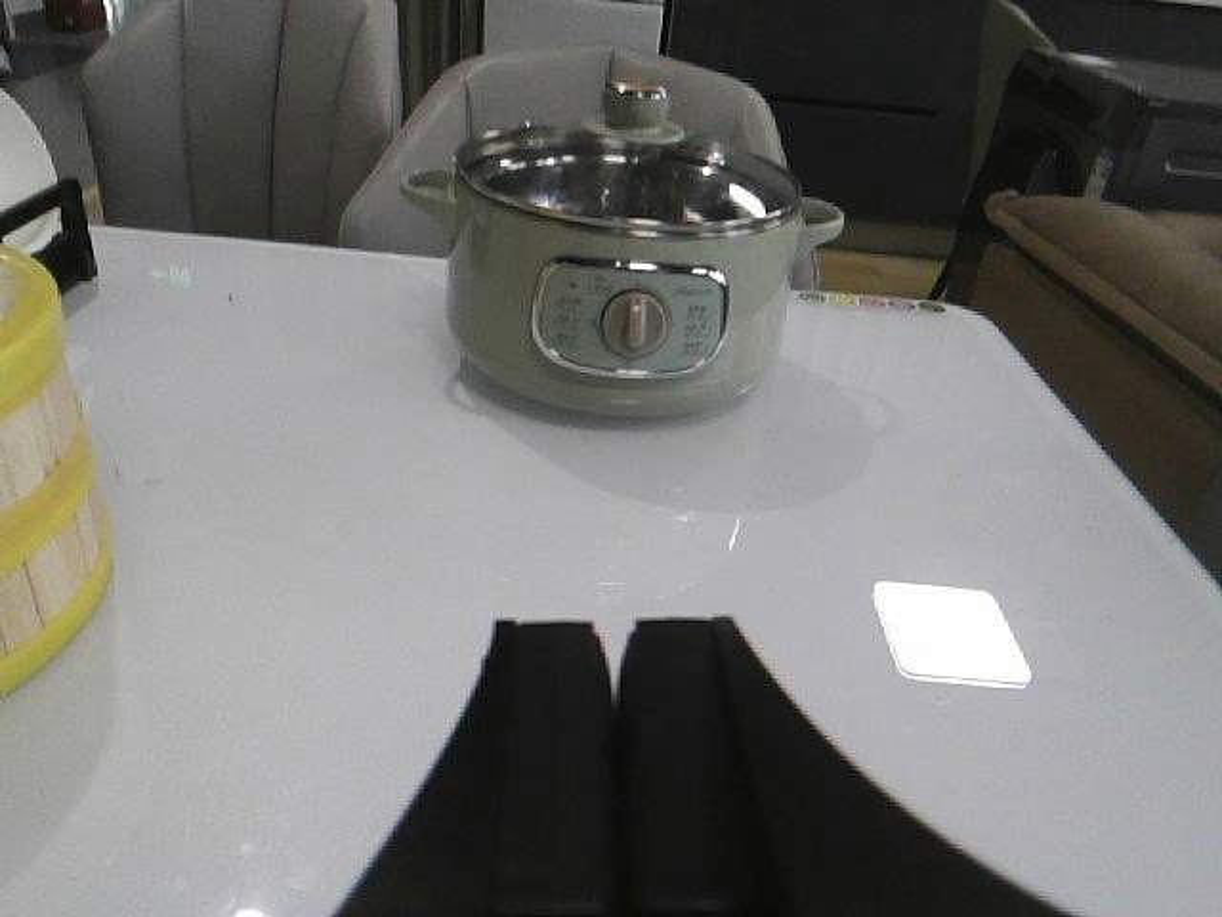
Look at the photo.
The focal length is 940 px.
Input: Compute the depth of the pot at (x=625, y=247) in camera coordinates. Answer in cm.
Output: The pot at (x=625, y=247) sits about 55.2cm away.
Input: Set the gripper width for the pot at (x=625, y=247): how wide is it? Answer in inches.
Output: Looks like 10.0in.
